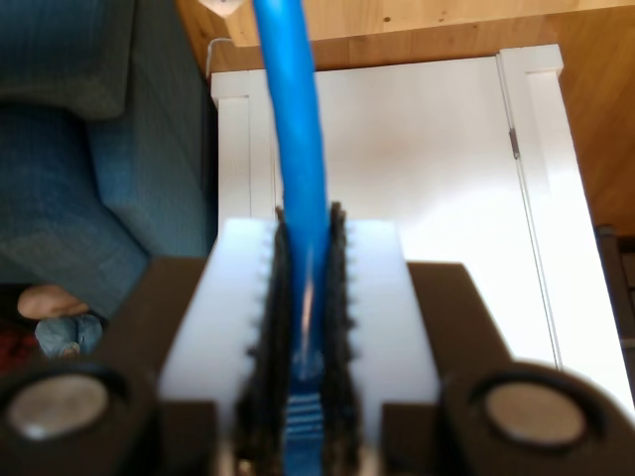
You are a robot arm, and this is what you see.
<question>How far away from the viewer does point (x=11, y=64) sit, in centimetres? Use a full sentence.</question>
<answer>The camera sees point (x=11, y=64) at a depth of 102.3 cm.</answer>
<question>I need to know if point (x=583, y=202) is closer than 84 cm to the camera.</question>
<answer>No.</answer>
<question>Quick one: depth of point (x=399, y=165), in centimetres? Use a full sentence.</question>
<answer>In camera coordinates, point (x=399, y=165) has a depth of 183.4 cm.</answer>
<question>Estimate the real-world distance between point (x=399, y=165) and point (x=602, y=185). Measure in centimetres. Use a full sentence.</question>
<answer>The distance separating point (x=399, y=165) and point (x=602, y=185) is roughly 143.4 cm.</answer>
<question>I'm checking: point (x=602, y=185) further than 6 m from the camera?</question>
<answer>No.</answer>
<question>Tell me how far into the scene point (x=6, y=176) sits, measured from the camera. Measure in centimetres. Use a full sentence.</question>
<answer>Measured from the camera, point (x=6, y=176) is 95.5 cm away.</answer>
